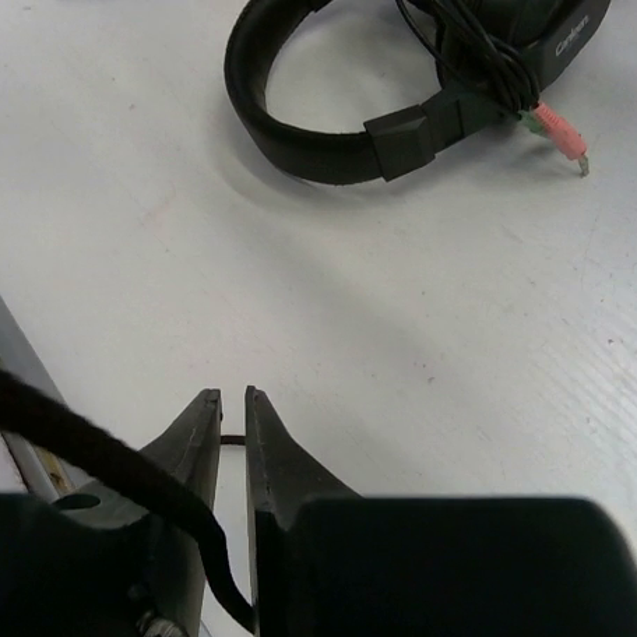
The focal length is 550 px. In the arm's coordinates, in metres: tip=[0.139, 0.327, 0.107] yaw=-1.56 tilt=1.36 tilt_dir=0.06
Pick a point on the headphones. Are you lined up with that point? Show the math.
Headphones: pixel (498, 49)
Where the gripper would land if lowered straight down: (295, 479)
Offset right in the picture ≈ 0.101 m
Offset up in the picture ≈ 0.155 m
Picture right, in the arm's axes = (cos(yaw), sin(yaw)) = (cos(-1.56), sin(-1.56)) = (0.011, -1.000)
Picture up, in the arm's axes = (-sin(yaw), cos(yaw)) = (1.000, 0.011)
Move = offset right × picture right + offset up × picture up = 0.101 × (0.011, -1.000) + 0.155 × (1.000, 0.011) = (0.156, -0.099) m
Target = tip + move = (0.139, 0.327) + (0.156, -0.099) = (0.295, 0.228) m
Length of the move = √(0.156² + (-0.099)²) = 0.185 m
Lined up (within 0.02 m)? 0.185 ≥ 0.02, so no
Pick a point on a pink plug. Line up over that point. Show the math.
Pink plug: pixel (563, 133)
Where the gripper would land if lowered straight down: (295, 479)
Offset right in the picture ≈ 0.126 m
Offset up in the picture ≈ 0.133 m
Picture right, in the arm's axes = (cos(yaw), sin(yaw)) = (cos(-1.56), sin(-1.56)) = (0.011, -1.000)
Picture up, in the arm's axes = (-sin(yaw), cos(yaw)) = (1.000, 0.011)
Move = offset right × picture right + offset up × picture up = 0.126 × (0.011, -1.000) + 0.133 × (1.000, 0.011) = (0.134, -0.125) m
Target = tip + move = (0.139, 0.327) + (0.134, -0.125) = (0.273, 0.202) m
Length of the move = √(0.134² + (-0.125)²) = 0.183 m
Already lined up (within 0.02 m)? 0.183 ≥ 0.02, so no
